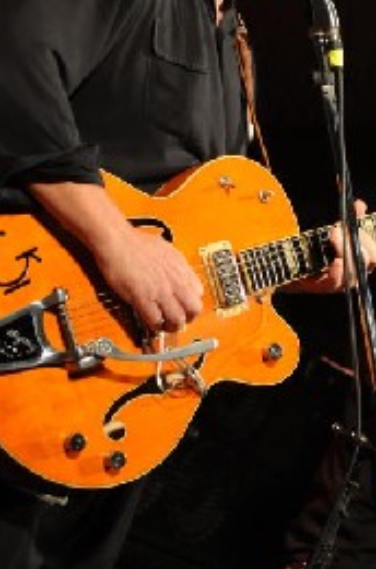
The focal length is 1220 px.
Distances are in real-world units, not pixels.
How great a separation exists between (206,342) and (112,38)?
24.6 inches

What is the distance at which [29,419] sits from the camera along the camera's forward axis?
217cm

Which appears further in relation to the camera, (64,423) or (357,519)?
(357,519)

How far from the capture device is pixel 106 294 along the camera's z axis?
91.1 inches

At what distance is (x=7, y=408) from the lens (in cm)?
214

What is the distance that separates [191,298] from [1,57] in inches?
22.0

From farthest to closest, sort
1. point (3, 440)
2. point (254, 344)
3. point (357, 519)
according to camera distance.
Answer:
point (357, 519), point (254, 344), point (3, 440)

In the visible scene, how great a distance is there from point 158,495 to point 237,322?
265 centimetres

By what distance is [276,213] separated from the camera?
8.86 feet

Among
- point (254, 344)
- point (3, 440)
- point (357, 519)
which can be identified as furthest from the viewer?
point (357, 519)

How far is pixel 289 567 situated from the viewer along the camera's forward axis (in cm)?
417

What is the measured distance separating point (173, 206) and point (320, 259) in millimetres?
437

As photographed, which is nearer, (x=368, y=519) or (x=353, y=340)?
(x=353, y=340)

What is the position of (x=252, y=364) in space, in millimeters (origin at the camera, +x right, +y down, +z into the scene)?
(138, 170, 2604)

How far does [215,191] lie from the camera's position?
256cm

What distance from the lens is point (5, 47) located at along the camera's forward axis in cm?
215

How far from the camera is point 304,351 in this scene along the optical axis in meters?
6.28

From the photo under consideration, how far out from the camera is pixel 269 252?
2632 millimetres

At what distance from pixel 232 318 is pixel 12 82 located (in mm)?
722

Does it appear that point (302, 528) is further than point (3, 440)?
Yes

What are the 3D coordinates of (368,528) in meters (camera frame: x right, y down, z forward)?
(0.60, 0.81, 4.05)

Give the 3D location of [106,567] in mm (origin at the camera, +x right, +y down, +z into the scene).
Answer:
(-163, 564, 2442)

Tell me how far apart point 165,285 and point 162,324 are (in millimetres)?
80
